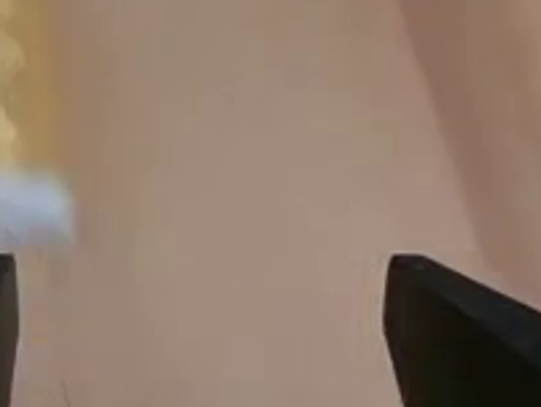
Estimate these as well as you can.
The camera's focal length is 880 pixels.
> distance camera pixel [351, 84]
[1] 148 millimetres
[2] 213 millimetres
[2]
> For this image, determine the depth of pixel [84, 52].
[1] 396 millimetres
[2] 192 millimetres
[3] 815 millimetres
[2]
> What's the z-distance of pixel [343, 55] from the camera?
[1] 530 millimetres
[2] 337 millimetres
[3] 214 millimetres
[3]
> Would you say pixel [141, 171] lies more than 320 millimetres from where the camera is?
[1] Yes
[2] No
[2]
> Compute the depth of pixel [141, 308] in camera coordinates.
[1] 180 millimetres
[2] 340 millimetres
[1]
